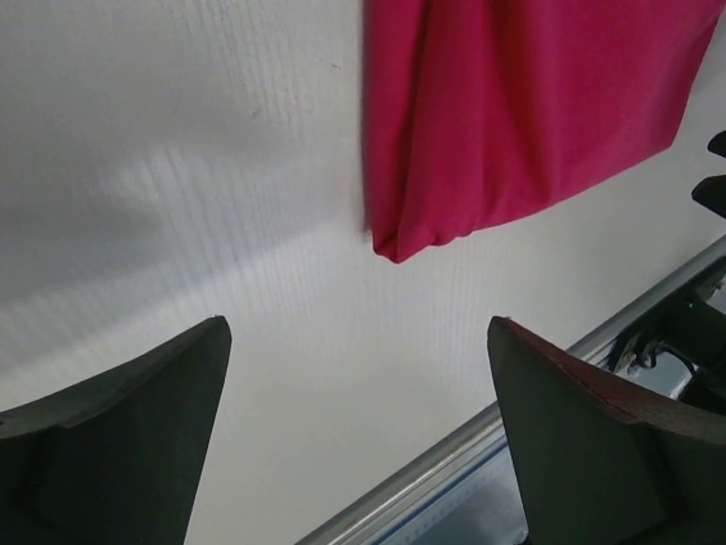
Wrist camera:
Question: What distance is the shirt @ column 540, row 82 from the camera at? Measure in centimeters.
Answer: 18.0cm

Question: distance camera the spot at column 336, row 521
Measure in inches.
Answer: 14.8in

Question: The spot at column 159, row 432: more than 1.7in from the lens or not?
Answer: yes

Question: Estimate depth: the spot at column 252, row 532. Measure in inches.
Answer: 12.0in

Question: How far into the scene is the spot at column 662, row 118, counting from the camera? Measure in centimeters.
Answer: 25.5cm

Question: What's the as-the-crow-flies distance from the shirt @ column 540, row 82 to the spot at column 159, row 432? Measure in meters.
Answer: 0.164m

